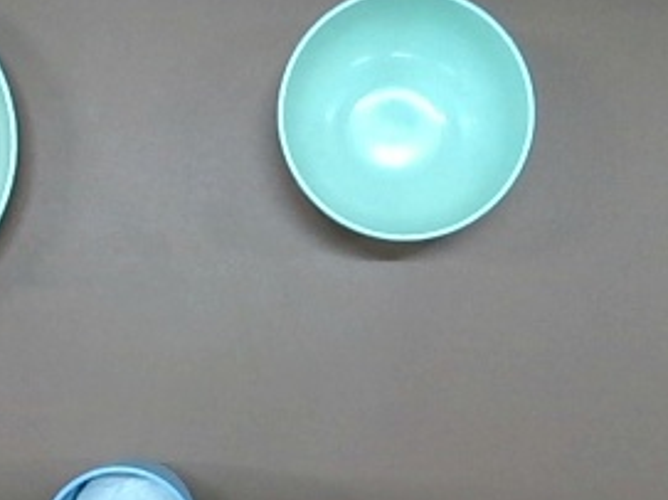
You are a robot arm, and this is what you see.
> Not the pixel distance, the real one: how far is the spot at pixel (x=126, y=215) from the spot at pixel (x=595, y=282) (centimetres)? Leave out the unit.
27.4
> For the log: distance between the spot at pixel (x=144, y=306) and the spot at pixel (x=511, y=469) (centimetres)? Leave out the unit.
23.4
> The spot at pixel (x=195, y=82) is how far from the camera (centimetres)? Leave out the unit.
55.9
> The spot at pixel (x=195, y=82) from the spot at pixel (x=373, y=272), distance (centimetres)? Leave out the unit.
15.0
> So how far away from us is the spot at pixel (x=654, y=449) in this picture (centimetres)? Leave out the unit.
57.4
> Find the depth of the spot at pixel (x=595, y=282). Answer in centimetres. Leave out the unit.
57.7
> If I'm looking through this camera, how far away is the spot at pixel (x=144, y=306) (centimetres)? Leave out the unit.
54.7
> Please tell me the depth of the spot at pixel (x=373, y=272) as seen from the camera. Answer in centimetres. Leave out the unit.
56.3
